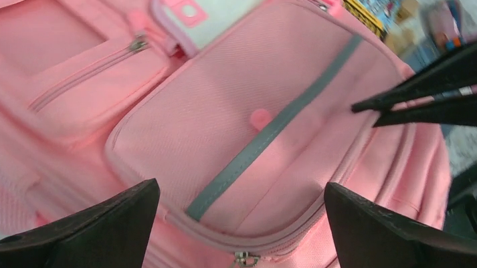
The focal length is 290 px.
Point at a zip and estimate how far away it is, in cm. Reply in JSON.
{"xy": [140, 44], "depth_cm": 24.8}
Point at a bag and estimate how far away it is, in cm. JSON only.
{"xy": [244, 132], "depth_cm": 21.8}
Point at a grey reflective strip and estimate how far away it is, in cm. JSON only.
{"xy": [244, 159], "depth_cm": 19.0}
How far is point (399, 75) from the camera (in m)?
0.231
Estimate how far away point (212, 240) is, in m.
0.167
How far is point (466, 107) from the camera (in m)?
0.142
